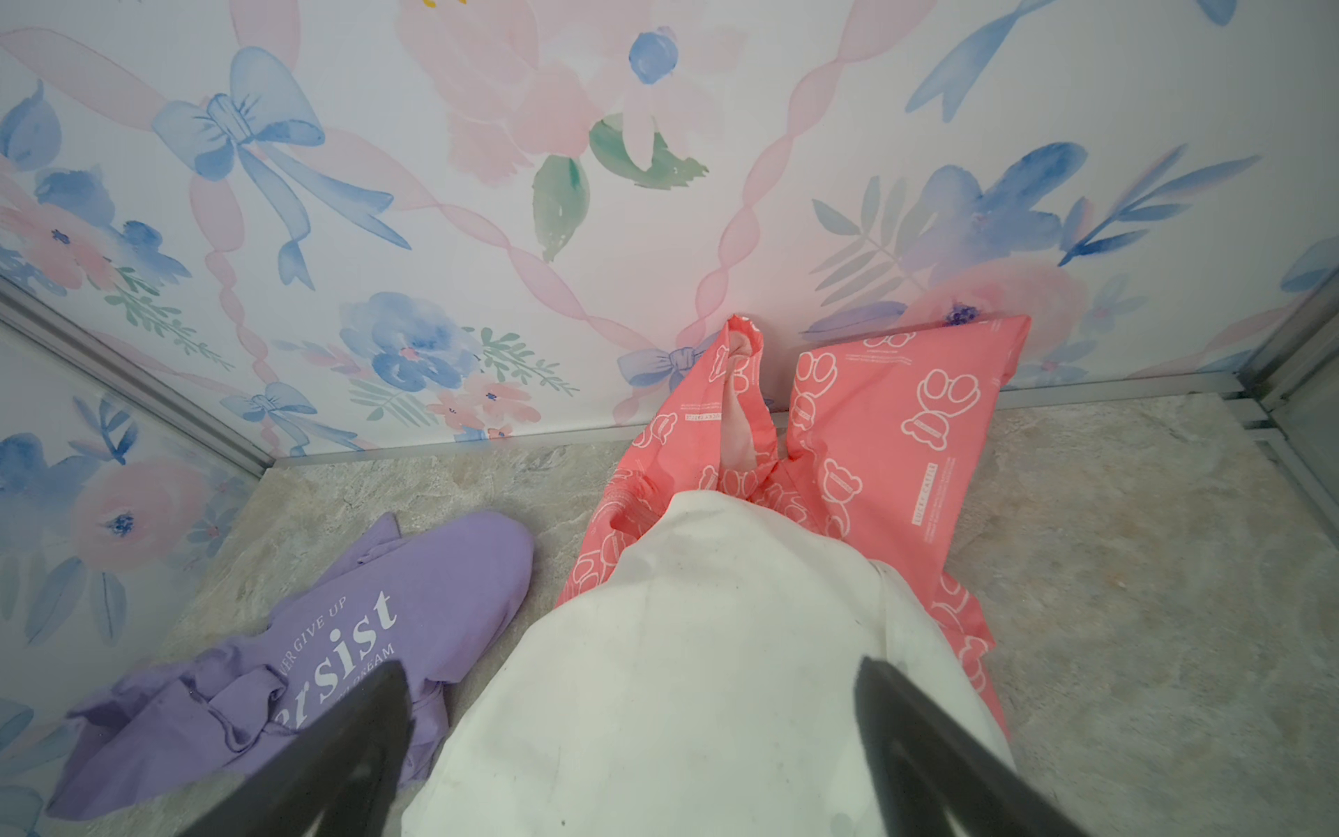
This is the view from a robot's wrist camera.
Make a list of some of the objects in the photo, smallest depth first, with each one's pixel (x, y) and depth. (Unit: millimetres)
1. red plastic bag: [886, 437]; 355 mm
2. purple plastic bag: [432, 602]; 449 mm

